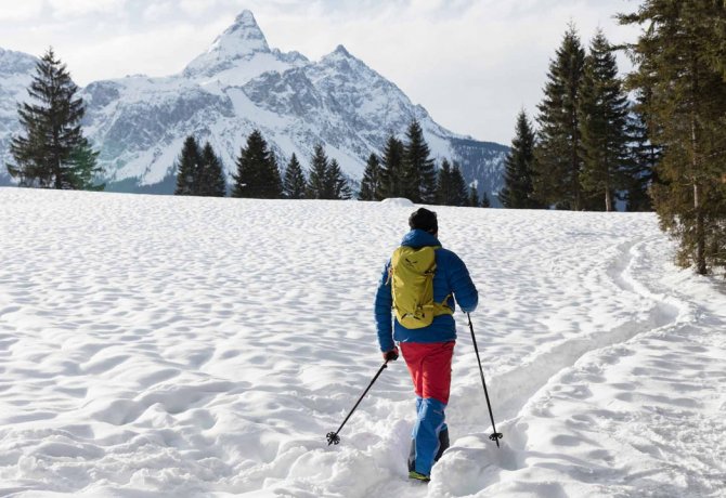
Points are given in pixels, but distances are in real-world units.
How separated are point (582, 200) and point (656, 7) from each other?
30.0m

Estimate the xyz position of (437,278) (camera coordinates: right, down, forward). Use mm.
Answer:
(658, 264, 4766)

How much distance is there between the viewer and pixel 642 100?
102ft

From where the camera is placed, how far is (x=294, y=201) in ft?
99.9

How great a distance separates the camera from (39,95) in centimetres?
4709

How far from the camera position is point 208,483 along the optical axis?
14.2ft

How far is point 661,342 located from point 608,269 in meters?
7.15

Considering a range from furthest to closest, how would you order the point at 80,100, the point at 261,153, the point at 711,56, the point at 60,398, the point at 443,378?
the point at 261,153 → the point at 80,100 → the point at 711,56 → the point at 60,398 → the point at 443,378

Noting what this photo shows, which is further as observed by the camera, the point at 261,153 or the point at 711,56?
the point at 261,153

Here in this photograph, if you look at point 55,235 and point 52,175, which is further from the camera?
point 52,175

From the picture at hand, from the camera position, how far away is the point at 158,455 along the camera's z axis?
4566 millimetres

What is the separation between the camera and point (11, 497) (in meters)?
3.72

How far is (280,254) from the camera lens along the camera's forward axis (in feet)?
51.2

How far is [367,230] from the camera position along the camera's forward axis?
821 inches

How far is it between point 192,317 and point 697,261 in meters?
11.6

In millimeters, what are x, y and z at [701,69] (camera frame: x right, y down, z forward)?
(7694, -4075, 12219)

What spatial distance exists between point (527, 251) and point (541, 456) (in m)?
13.2

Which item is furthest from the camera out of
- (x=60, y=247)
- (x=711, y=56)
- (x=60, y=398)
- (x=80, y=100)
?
(x=80, y=100)

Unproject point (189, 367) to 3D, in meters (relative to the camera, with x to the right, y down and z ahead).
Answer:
(-2.23, 1.52, 6.88)

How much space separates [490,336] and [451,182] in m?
64.8

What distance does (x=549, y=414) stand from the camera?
5.65 meters

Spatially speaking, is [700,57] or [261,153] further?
[261,153]

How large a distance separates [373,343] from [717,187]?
7.67m
